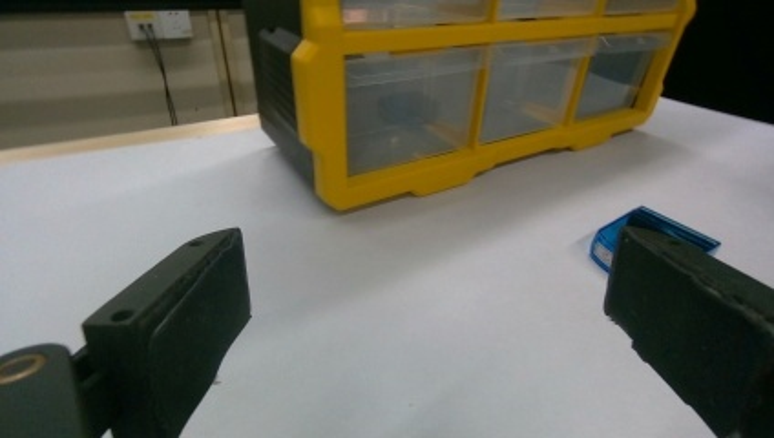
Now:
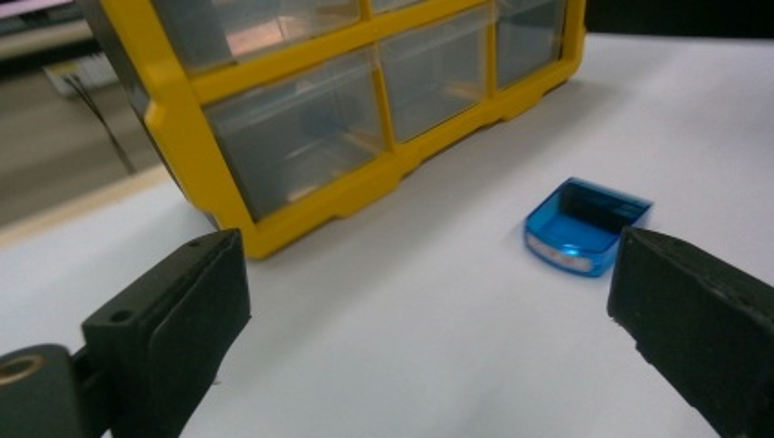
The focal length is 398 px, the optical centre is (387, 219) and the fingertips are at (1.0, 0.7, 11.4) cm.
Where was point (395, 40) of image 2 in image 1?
[508, 47]
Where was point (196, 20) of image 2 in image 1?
out of view
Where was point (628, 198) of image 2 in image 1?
[698, 233]
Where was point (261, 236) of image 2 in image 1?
[348, 190]
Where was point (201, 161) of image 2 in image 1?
[328, 105]
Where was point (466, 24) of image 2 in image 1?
[568, 50]
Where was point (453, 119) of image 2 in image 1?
[530, 135]
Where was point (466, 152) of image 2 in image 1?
[534, 168]
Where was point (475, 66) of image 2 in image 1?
[557, 94]
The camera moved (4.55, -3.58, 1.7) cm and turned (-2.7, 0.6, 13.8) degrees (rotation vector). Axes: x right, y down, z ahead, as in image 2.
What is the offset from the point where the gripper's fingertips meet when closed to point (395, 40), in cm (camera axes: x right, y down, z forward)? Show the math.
Same point in image 1: (508, 47)
Lens distortion: small
Without the rotation = (508, 47) rotated by (2.7, -0.6, -13.8) degrees = (459, 1)
Parallax in x = 459 - 395 = 64 px
Pixels from centre = 459 - 387 = 72 px
Depth = (focal length * move right - pixels from centre * move ahead) / parallax = (398 * 4.55 - 72 * 1.7) / 64 = (1810.9 - 122.4) / 64 = 1688.5 / 64 = 26.4 cm
Right of the camera = (x - centre x) * depth / focal length = (395 - 387) * 26.4 / 398 = 0.5 cm
Down from the camera = (y - centre y) * depth / focal length = (40 - 219) * 26.4 / 398 = -11.9 cm
From the fingertips = (right, down, depth) - fingertips = (0.5, -11.9, 26.4) - (1.0, 0.7, 11.4) = (-0.5, -12.6, 15.0) cm
Between the fingers? no
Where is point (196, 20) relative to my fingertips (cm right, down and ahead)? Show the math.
Same point in image 1: out of view, so can't triangulate
Depth ~ 19.3 cm
Right of the camera = (x - centre x) * depth / focal length = (196 - 387) * 19.3 / 398 = -9.3 cm
Down from the camera = (y - centre y) * depth / focal length = (20 - 219) * 19.3 / 398 = -9.7 cm
From the fingertips = (right, down, depth) - fingertips = (-9.3, -9.7, 19.3) - (1.0, 0.7, 11.4) = (-10.3, -10.4, 7.9) cm
Between the fingers? no
